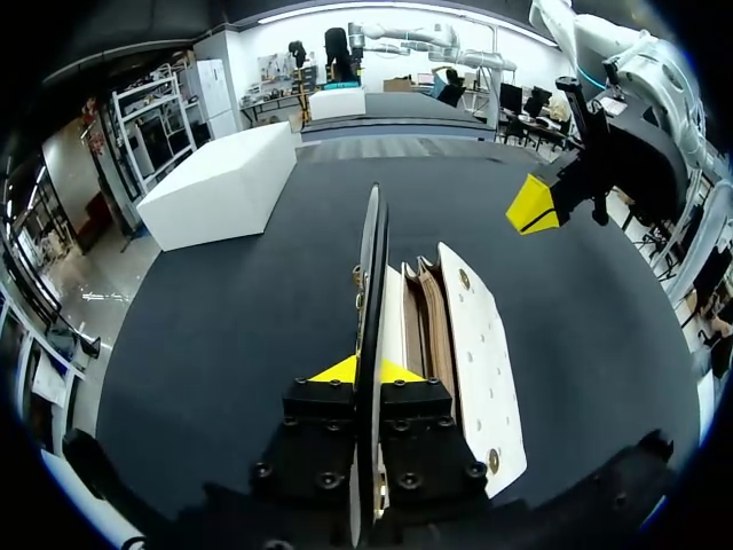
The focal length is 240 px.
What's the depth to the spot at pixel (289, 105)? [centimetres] ~409.1 cm
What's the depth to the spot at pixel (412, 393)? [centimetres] ~8.0 cm
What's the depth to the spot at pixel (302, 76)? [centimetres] ~361.2 cm
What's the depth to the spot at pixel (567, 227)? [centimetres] ~43.0 cm
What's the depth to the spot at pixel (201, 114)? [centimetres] ~275.9 cm
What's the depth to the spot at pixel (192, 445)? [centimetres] ~18.6 cm
